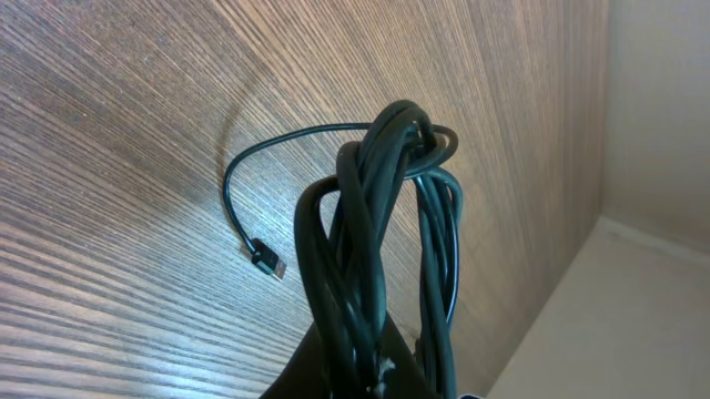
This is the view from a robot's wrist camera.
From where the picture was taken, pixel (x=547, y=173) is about 50 cm away.
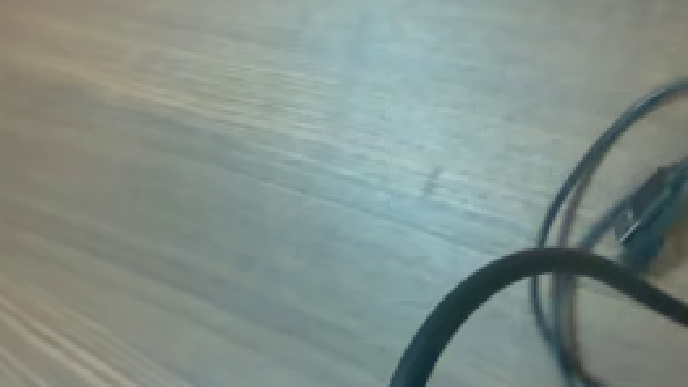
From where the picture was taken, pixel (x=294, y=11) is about 43 cm away.
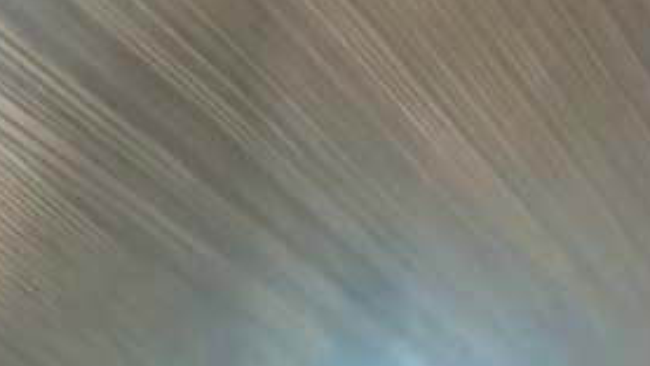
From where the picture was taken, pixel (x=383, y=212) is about 26 cm away.
